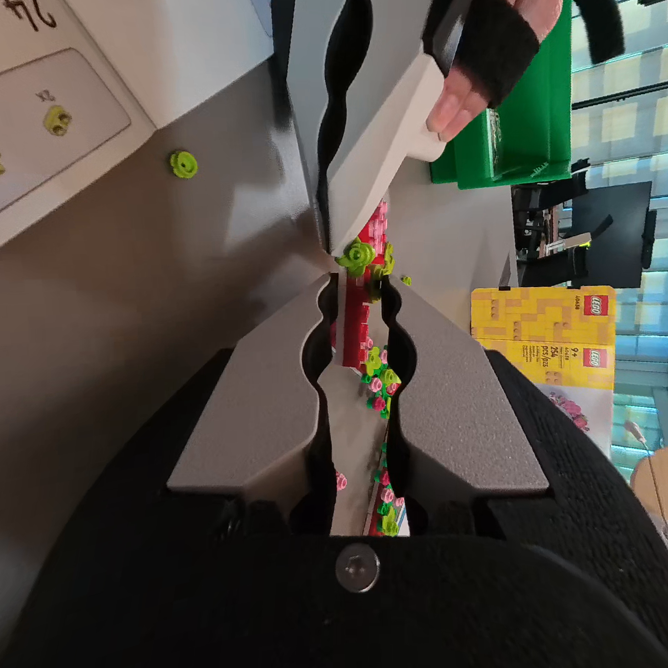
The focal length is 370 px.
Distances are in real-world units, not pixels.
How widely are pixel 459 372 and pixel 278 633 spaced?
0.060 metres

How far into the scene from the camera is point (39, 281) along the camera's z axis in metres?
0.087

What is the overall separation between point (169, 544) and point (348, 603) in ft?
0.096

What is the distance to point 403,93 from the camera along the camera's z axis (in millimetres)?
100

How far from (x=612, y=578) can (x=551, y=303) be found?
37.7 cm

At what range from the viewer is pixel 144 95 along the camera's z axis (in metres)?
0.101

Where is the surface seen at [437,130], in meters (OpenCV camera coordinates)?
(0.040, -0.077, 0.132)

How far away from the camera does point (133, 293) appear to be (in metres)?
0.104

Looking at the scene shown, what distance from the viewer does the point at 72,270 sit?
0.302 feet

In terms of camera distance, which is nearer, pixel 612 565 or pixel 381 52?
pixel 612 565

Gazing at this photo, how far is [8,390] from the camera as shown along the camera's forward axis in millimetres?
84

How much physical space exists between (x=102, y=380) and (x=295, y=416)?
0.178 feet

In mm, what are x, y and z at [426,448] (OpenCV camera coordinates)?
(18, 21, 71)

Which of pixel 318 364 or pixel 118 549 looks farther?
pixel 318 364

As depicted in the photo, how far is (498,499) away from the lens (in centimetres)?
6.2

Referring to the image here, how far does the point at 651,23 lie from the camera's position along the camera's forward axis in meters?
3.930

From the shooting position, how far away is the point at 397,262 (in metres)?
0.248

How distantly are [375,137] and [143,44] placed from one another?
0.220 feet

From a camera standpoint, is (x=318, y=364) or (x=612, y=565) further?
(x=318, y=364)

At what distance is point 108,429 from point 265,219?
0.086 meters

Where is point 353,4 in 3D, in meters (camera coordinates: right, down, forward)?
(0.007, -0.106, 0.112)
